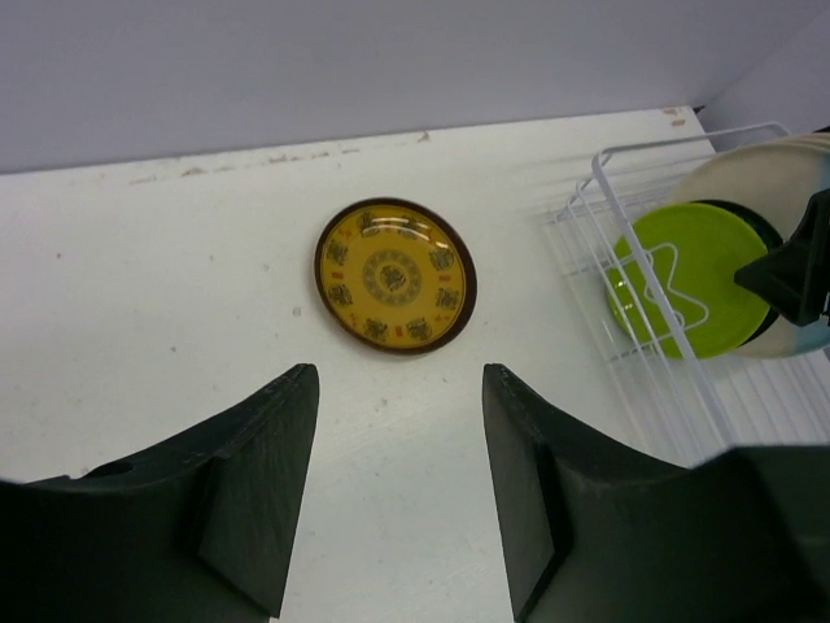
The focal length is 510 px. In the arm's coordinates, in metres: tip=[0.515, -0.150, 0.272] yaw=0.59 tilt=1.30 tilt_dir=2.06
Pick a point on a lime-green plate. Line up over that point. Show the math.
Lime-green plate: at (698, 243)
Going straight down, the gripper lands at: (291, 467)
Gap right in the image ≈ 0.338 m
Gap up in the image ≈ 0.199 m
Image right, in the arm's axes = (cos(yaw), sin(yaw)) = (cos(0.59), sin(0.59)) = (0.831, 0.556)
Image up, in the arm's axes = (-sin(yaw), cos(yaw)) = (-0.556, 0.831)
Move = gap right × image right + gap up × image up = 0.338 × (0.831, 0.556) + 0.199 × (-0.556, 0.831) = (0.170, 0.353) m
Goal = tip + move = (0.515, -0.150) + (0.170, 0.353) = (0.685, 0.203) m
Length of the move = √(0.170² + 0.353²) = 0.392 m
Lined up before moving (within 0.02 m)? 0.392 ≥ 0.02, so no
